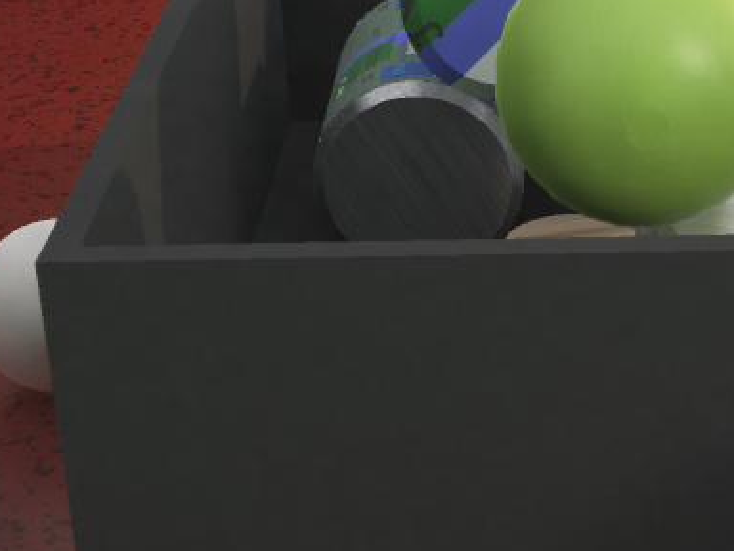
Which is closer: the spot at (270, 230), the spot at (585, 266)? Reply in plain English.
I'd say the spot at (585, 266).
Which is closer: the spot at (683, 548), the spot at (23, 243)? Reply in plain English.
I'd say the spot at (683, 548).
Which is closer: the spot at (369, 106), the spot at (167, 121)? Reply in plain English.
I'd say the spot at (167, 121).
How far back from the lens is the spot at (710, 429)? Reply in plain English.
Depth: 51.9 cm.
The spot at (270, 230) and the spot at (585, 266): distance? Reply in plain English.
I'd say 32.2 cm.
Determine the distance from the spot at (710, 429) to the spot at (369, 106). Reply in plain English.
Roughly 25.3 cm.
